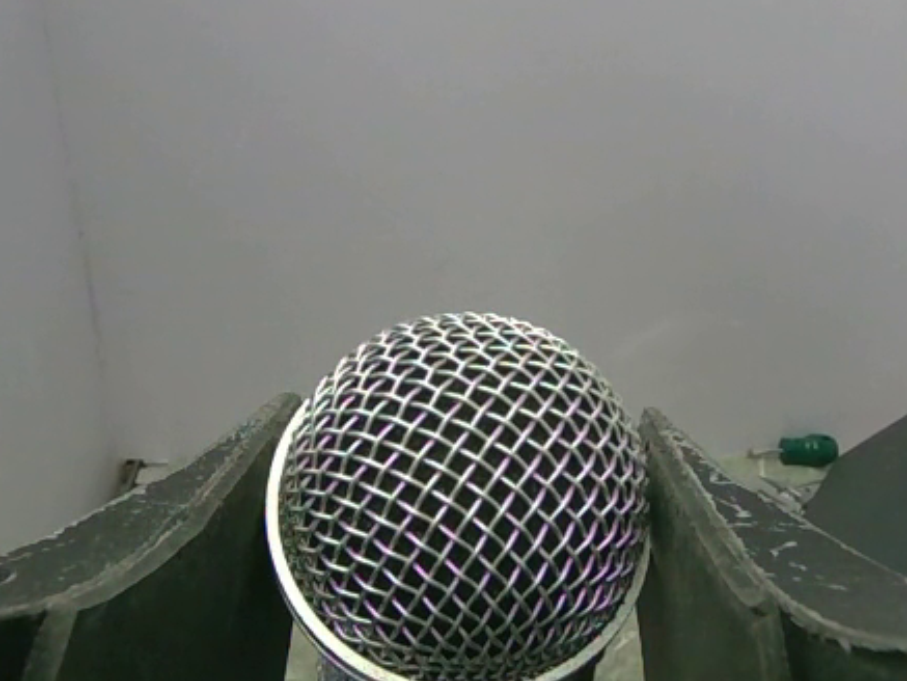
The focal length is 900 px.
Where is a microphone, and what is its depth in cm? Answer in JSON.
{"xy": [459, 513], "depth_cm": 10.4}
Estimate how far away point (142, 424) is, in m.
0.892
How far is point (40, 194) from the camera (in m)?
0.691
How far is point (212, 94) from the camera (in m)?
0.741
